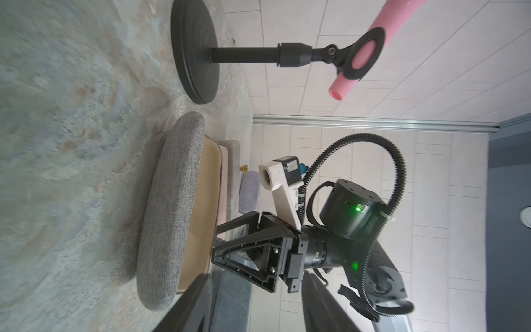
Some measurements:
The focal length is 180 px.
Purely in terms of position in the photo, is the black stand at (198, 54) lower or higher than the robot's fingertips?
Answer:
Higher.
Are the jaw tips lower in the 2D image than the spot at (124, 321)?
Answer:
No.
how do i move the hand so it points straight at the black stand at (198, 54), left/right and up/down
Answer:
Left 7.0 cm / up 10.8 cm.
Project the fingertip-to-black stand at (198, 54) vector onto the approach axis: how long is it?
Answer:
19.2 cm.
